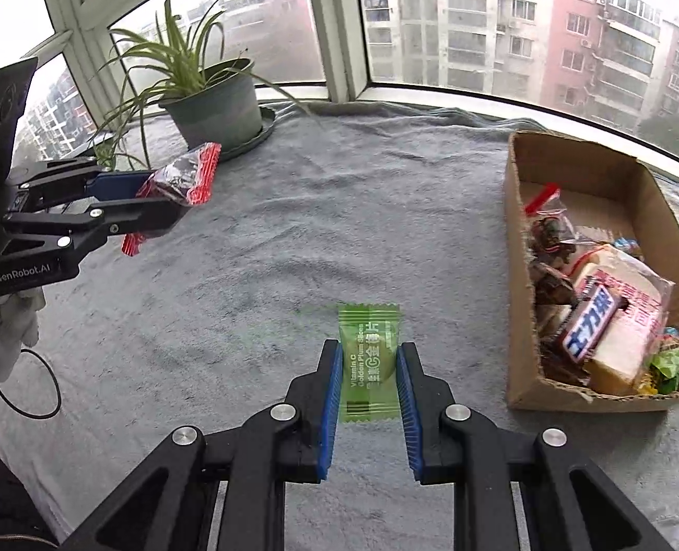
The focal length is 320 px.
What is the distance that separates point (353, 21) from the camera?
35.4 centimetres

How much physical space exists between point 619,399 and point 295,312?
0.775 ft

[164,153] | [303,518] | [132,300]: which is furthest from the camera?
[164,153]

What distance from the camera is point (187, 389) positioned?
9.09 inches

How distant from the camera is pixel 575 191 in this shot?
27.6 centimetres

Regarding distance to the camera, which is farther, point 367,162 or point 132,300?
point 367,162

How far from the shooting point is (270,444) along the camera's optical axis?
66 mm

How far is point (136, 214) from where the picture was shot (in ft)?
0.50

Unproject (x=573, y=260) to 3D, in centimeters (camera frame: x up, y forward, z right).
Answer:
(1.2, 20.5, 18.3)

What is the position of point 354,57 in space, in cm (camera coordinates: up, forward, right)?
(32.0, 39.5, 1.6)

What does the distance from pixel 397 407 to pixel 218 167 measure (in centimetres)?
40.6

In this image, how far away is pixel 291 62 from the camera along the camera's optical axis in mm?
467

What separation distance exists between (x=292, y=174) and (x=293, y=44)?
0.28 meters

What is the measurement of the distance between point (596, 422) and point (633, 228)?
0.22 m

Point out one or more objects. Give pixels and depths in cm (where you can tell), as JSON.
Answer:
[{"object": "grey blanket", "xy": [312, 212], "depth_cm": 32.2}, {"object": "potted spider plant", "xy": [212, 102], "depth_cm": 34.8}, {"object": "cardboard box", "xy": [523, 337], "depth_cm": 16.8}, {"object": "black cable", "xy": [58, 395]}, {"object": "green plum-slice sachet", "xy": [367, 358], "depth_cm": 12.1}]

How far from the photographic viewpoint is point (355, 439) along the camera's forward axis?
0.19 m

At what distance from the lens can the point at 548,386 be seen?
133 mm

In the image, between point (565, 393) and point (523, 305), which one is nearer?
point (565, 393)
